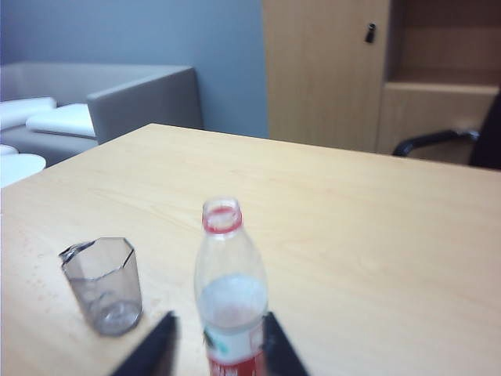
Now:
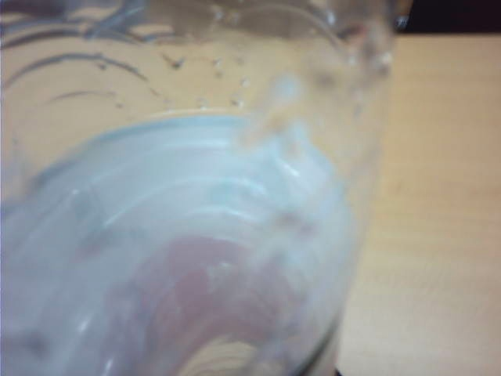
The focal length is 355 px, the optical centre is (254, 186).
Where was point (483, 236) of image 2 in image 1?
[419, 298]
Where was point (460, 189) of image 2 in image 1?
[421, 273]
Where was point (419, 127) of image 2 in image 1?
[418, 232]
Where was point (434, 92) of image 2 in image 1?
[442, 209]
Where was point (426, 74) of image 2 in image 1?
[444, 194]
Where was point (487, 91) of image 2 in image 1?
[480, 213]
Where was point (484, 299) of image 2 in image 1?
[401, 324]
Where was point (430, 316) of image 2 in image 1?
[371, 324]
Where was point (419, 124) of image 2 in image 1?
[419, 230]
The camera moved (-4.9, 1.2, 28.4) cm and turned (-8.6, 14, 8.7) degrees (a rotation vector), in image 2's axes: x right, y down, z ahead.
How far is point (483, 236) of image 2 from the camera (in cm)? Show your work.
In image 1: (419, 298)
Lens distortion: small
Corrected for the turn = (419, 298) rotated by (8.6, -14, -8.7) degrees = (329, 218)
Disparity in x = 329 - 483 = -154 px
Pixels from centre = 329 - 254 = 75 px
Depth = (focal length · move right - pixels from centre · move ahead) / disparity = (355 · (-4.9) - 75 · 28.4) / (-154) = (-1739.5 - 2130) / (-154) = -3869.5 / (-154) = 25.1 cm
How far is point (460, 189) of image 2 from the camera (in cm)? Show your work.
In image 1: (421, 273)
Lens distortion: small
Corrected for the turn = (421, 273) rotated by (8.6, -14, -8.7) degrees = (328, 196)
Disparity in x = 328 - 460 = -132 px
Pixels from centre = 328 - 254 = 74 px
Depth = (focal length · move right - pixels from centre · move ahead) / disparity = (355 · (-4.9) - 74 · 28.4) / (-132) = (-1739.5 - 2101.6) / (-132) = -3841.1 / (-132) = 29.1 cm
